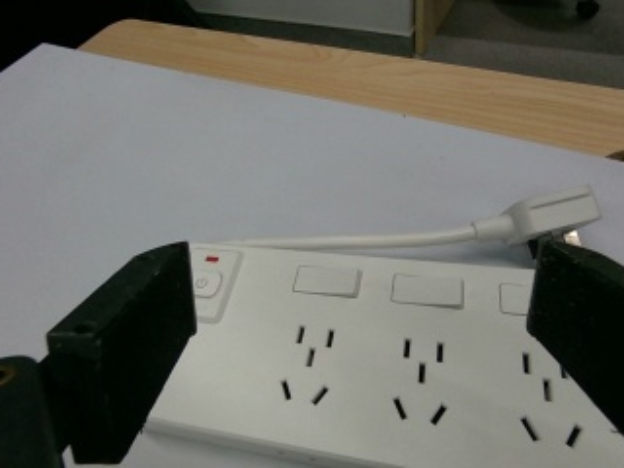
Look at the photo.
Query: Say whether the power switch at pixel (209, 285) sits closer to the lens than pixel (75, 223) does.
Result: Yes.
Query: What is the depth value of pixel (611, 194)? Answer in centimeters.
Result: Around 22.1 cm.
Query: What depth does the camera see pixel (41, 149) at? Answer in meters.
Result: Around 0.339 m.
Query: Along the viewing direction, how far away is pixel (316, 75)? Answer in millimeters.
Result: Around 371 mm.
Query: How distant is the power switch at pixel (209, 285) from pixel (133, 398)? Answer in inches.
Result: Around 5.0 in.
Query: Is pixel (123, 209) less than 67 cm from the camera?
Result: Yes.
